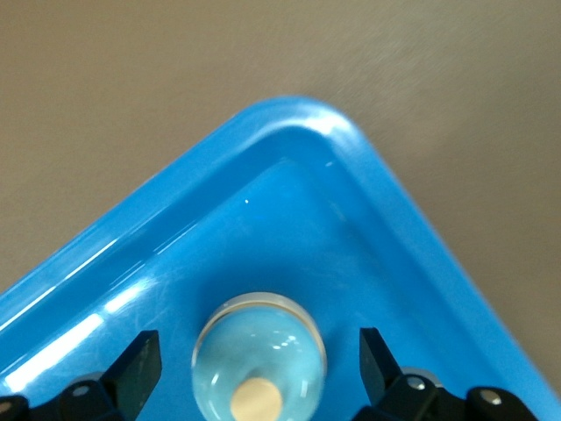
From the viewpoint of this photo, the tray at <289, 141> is 153 mm away.
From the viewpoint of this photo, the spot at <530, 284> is 182 mm away.
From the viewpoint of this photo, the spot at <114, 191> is 172 mm away.
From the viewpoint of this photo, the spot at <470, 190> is 179 mm away.
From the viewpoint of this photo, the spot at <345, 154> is 145 mm away.
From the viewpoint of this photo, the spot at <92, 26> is 169 mm away.
